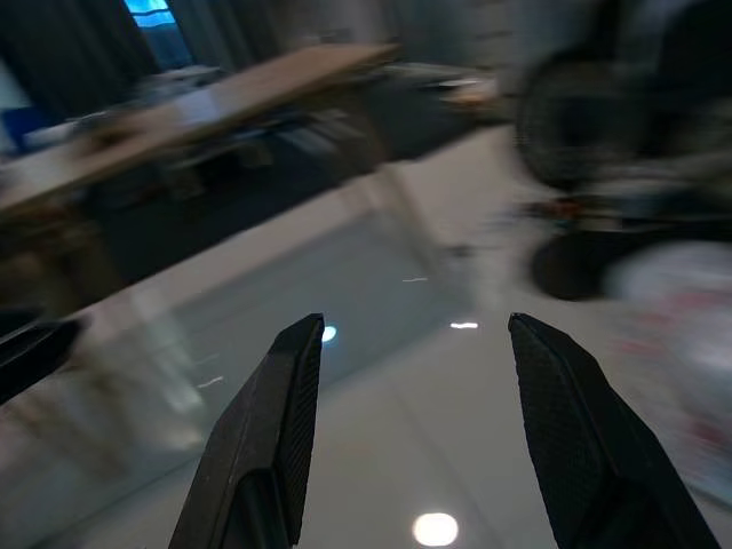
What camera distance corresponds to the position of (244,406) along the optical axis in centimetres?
7.8

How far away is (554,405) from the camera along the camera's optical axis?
0.083 meters

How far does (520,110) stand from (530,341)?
115.3 centimetres

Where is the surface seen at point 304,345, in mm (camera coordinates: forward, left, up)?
(91, 12, -15)

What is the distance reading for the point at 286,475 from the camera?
6.9 cm

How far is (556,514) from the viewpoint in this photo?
80 millimetres

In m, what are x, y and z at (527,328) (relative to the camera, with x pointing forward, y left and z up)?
(0.103, -0.036, -0.013)

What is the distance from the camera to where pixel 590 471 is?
0.070m

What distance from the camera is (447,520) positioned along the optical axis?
889 mm

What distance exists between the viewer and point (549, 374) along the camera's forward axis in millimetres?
87

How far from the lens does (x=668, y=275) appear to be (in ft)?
3.034

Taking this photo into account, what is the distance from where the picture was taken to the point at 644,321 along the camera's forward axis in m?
0.935

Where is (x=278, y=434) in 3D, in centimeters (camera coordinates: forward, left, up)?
(7.1, 1.3, -2.5)
